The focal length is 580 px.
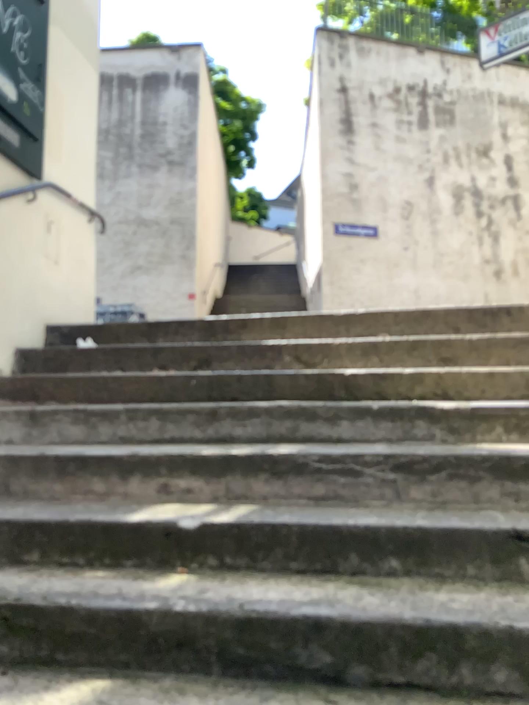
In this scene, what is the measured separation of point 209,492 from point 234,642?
0.65 meters

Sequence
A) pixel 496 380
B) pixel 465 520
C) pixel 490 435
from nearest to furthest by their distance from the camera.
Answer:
pixel 465 520 < pixel 490 435 < pixel 496 380

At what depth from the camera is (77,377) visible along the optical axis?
9.75 ft

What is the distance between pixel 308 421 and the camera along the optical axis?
7.62ft

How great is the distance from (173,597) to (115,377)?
1.61 metres

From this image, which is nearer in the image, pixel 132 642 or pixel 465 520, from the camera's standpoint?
pixel 132 642

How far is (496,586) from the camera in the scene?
149cm

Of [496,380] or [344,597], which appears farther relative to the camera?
[496,380]

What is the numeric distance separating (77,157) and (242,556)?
322 cm

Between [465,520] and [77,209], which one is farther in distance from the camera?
[77,209]

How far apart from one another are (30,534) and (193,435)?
69 centimetres

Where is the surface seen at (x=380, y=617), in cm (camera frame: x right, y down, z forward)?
(27, 63, 136)

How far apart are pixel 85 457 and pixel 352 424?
1.03 m

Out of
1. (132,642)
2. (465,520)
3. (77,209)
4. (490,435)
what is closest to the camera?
(132,642)

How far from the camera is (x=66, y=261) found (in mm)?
3805

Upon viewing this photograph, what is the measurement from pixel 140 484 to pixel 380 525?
2.83 feet

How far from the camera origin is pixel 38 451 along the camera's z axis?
2.22 m

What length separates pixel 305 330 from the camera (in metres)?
3.03

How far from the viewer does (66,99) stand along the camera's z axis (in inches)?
153

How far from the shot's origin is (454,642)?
1314 millimetres

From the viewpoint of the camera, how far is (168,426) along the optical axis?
238 cm

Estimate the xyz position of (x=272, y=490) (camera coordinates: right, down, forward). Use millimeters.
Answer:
(24, 478, 1970)

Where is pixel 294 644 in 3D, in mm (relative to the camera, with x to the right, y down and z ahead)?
(69, 699, 1369)
